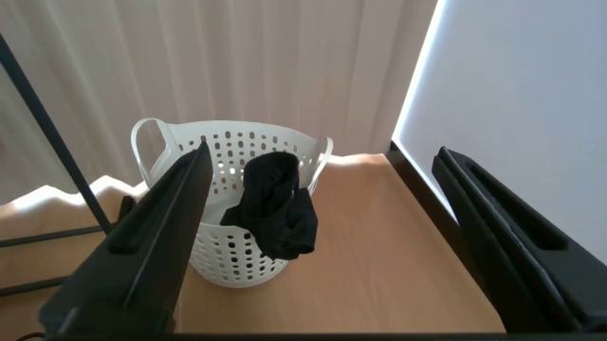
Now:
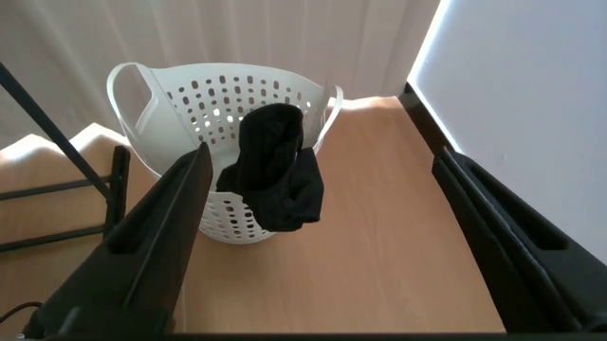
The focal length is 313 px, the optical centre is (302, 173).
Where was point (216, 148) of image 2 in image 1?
[218, 197]
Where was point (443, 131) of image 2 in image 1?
[426, 182]
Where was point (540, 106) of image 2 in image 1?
[504, 156]
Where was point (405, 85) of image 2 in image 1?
[390, 144]
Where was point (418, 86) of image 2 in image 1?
[402, 144]
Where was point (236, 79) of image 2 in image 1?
[240, 134]
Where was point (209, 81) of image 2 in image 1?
[216, 136]
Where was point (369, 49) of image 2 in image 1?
[356, 112]
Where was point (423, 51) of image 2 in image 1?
[404, 113]
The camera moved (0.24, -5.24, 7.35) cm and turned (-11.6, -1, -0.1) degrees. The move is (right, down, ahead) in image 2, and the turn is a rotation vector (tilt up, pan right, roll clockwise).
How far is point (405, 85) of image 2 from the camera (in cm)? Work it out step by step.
In image 1: (390, 144)
Lens distortion: small
Without the rotation = (390, 144) rotated by (11.6, 1, 0.1) degrees = (400, 78)
Parallax in y = 78 - 85 = -7 px, too small to triangulate
Depth by eye ≈ 117.6 cm
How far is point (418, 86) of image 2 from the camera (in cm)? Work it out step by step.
In image 1: (402, 144)
Lens distortion: small
Without the rotation = (402, 144) rotated by (11.6, 1, 0.1) degrees = (412, 78)
Parallax in y = 78 - 86 = -8 px, too small to triangulate
Depth by eye ≈ 112.2 cm
